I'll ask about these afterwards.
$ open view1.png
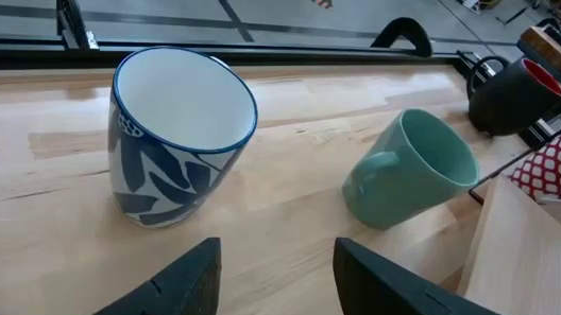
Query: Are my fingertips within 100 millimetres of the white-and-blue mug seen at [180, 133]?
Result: No.
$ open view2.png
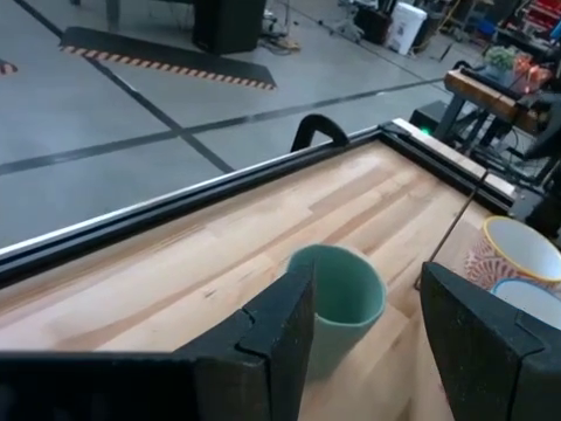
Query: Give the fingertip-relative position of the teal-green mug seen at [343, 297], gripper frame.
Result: Shift 7 millimetres left, 146 millimetres down and 221 millimetres forward.
